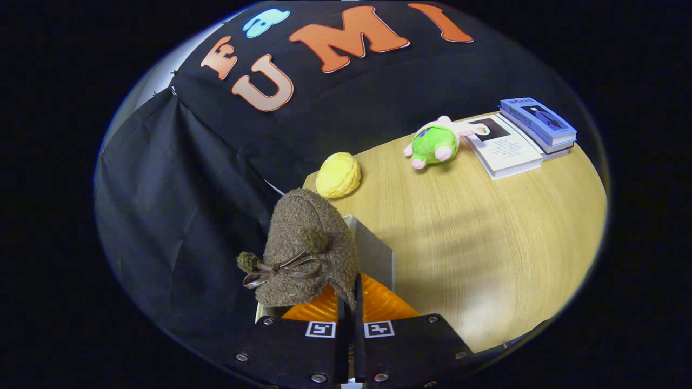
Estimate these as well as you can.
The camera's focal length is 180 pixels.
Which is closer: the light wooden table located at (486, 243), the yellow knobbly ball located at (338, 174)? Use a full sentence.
Weighing the light wooden table located at (486, 243) against the yellow knobbly ball located at (338, 174) for camera distance, the nearer is the light wooden table.
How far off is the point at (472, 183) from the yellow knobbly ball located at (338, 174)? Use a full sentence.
The segment joining the yellow knobbly ball located at (338, 174) and the point at (472, 183) has a length of 0.374 m.
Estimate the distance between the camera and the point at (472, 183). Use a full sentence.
Relative to the camera, the point at (472, 183) sits at a depth of 0.347 m.
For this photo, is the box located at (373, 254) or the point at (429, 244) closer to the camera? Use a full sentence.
Between the box located at (373, 254) and the point at (429, 244), the lens is nearest to the box located at (373, 254).
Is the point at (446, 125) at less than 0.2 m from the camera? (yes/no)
no
